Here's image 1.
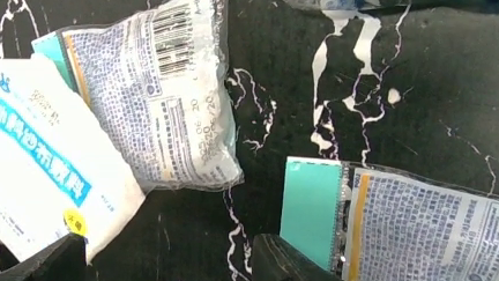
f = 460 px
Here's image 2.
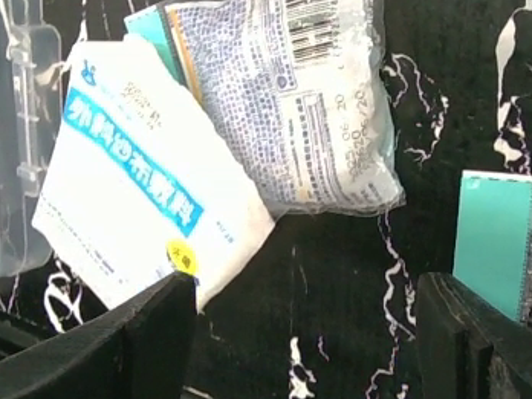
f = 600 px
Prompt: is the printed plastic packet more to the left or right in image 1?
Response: left

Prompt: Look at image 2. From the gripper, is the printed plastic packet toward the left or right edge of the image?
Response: left

